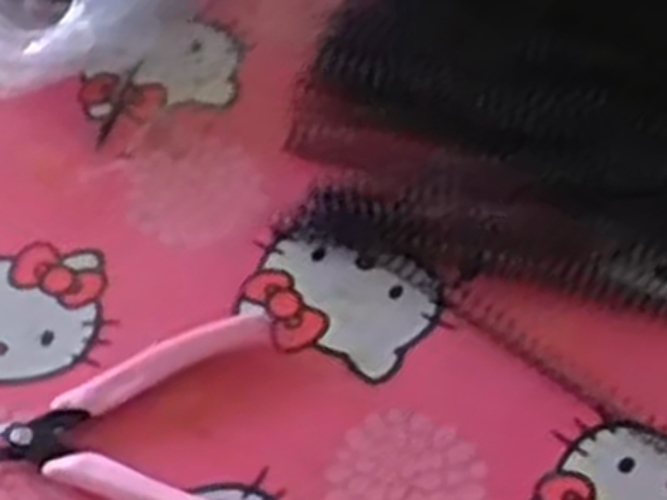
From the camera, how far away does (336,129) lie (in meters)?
0.627

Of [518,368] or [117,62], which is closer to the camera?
[518,368]

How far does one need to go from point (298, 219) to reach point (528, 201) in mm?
102

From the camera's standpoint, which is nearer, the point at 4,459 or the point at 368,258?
the point at 4,459

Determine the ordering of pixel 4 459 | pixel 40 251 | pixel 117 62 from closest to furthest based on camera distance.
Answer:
pixel 4 459 < pixel 40 251 < pixel 117 62

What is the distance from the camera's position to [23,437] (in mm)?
522

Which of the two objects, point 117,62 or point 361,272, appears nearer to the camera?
point 361,272

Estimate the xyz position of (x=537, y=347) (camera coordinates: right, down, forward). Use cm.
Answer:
(8.4, 4.0, 57.1)

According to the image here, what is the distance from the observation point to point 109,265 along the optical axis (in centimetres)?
58.8

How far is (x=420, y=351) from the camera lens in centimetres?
57.1

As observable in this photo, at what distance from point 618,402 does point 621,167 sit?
117 millimetres

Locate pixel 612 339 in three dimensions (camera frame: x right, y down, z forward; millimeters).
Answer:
(116, 37, 576)

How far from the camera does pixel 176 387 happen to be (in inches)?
21.31

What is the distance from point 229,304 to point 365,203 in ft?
0.259

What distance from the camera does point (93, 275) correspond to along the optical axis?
58.4 centimetres

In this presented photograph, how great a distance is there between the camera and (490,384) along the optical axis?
560mm

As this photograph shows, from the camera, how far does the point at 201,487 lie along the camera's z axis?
517 millimetres

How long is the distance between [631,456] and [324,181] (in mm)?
178

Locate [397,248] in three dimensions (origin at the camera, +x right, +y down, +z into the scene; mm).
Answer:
(28, -1, 598)

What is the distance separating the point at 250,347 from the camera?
1.836 ft

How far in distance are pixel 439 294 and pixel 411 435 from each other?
7.1cm

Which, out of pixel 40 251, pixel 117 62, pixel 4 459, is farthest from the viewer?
pixel 117 62

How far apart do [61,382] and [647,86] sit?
0.305m
